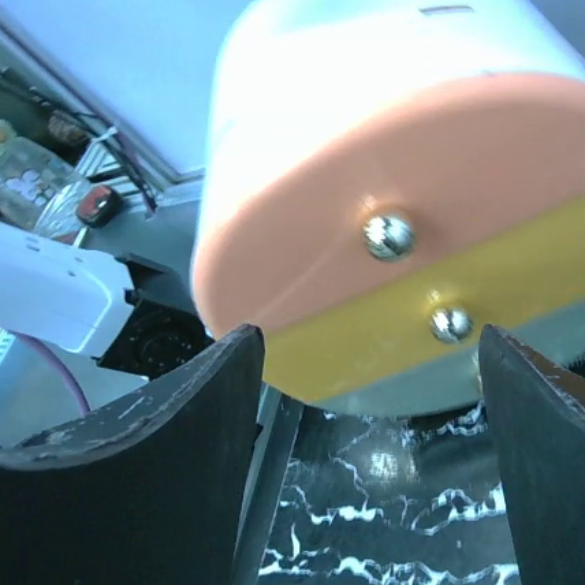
Robot, how far are your fingertips from the white drum-shaped container at (391, 85)?
a: 0.04 m
b: 0.06 m
c: 0.10 m
Answer: c
